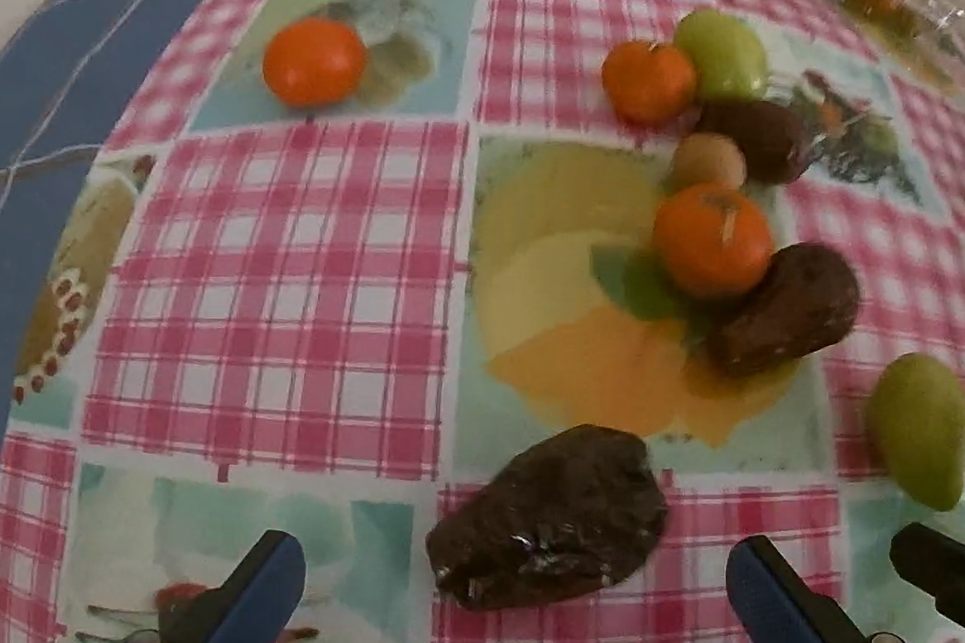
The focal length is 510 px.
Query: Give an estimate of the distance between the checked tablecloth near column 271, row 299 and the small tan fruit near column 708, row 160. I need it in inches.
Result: about 5.6 in
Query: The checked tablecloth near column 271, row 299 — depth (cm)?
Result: about 13.8 cm
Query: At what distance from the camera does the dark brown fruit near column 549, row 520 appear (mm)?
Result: about 101 mm
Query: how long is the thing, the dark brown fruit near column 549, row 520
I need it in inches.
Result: about 2.1 in
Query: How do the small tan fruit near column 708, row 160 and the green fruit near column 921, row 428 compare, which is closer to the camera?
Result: the green fruit
